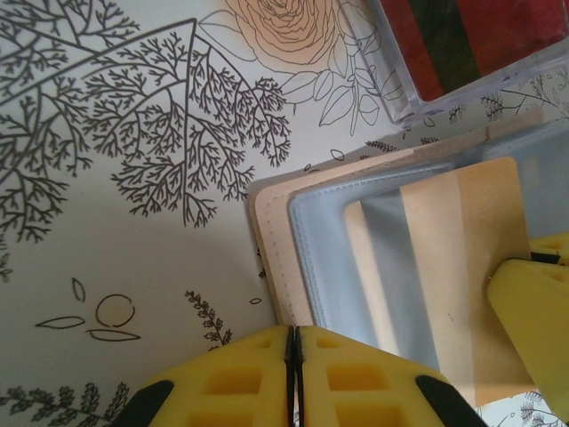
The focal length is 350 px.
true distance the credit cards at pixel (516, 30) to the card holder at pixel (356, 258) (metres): 0.08
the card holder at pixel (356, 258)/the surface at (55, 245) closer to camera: surface at (55, 245)
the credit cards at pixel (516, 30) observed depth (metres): 0.09
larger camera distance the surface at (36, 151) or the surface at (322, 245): surface at (322, 245)
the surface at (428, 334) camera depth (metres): 0.11
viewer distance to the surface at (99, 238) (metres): 0.07
